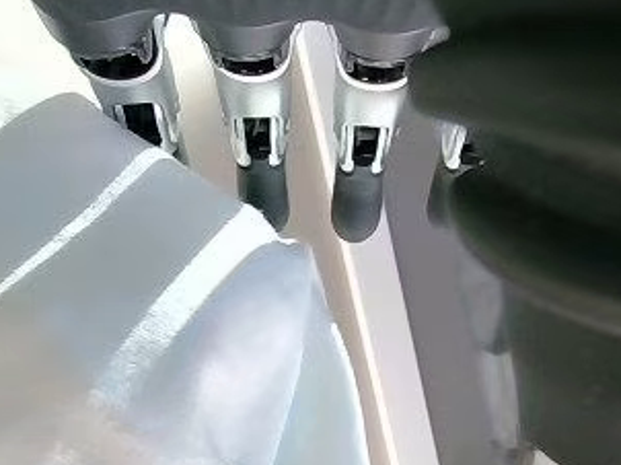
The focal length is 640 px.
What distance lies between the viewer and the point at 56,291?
9.8 cm

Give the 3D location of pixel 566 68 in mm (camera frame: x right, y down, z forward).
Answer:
(21, -13, 57)

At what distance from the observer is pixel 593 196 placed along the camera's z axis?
6.1 centimetres

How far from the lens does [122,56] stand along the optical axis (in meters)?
0.115

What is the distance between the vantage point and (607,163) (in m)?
0.058

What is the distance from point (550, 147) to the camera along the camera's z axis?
61mm

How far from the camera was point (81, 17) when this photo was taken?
10.1 centimetres

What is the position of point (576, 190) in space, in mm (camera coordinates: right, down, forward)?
(24, -4, 62)

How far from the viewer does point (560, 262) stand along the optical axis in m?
0.064

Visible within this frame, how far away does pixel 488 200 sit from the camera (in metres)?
0.071

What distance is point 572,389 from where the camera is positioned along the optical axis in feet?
0.225
